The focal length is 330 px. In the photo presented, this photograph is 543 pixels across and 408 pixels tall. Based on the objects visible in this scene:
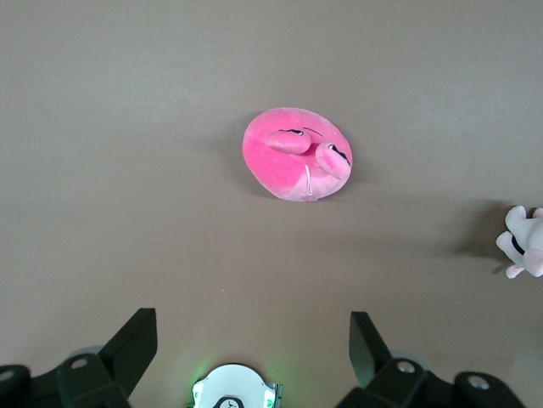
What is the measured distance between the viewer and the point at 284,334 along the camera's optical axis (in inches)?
27.55

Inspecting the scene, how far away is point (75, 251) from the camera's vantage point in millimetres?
668

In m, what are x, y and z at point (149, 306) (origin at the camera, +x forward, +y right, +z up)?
(0.690, -0.262, -0.208)

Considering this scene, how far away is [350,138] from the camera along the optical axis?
61.7cm

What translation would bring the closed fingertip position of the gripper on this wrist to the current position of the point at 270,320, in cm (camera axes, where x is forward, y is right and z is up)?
(52.9, 0.2, -17.5)

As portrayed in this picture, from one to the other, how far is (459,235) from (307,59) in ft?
1.48

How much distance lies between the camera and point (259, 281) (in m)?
0.68

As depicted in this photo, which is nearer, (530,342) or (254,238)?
(254,238)

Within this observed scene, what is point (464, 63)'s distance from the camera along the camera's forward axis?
589mm

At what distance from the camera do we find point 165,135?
2.027ft

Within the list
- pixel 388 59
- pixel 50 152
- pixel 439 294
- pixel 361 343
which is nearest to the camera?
pixel 361 343

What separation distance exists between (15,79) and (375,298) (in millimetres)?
813

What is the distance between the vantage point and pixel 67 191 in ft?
2.11

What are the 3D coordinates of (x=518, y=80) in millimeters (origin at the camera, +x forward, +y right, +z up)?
(595, 447, 232)

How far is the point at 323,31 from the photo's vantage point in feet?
1.90

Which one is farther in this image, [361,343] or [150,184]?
[150,184]

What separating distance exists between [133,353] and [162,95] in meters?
0.56

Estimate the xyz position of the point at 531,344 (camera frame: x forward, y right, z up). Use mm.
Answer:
(701, 553, -294)

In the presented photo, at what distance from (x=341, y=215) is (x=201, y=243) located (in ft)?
0.93

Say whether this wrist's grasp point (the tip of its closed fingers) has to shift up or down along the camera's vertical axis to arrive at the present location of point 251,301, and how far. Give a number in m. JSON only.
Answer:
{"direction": "down", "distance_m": 0.133}

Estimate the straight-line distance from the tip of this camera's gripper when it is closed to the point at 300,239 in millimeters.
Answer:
497

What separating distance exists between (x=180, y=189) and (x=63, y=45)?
1.085ft

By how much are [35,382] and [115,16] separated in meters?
0.65

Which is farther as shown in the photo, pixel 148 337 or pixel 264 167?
pixel 264 167

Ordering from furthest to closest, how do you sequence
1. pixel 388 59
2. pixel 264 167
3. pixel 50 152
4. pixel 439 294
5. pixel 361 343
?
pixel 439 294
pixel 50 152
pixel 388 59
pixel 264 167
pixel 361 343

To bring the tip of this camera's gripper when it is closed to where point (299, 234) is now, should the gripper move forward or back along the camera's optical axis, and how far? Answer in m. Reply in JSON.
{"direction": "forward", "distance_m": 0.490}

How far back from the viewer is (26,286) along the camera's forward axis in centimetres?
68.7
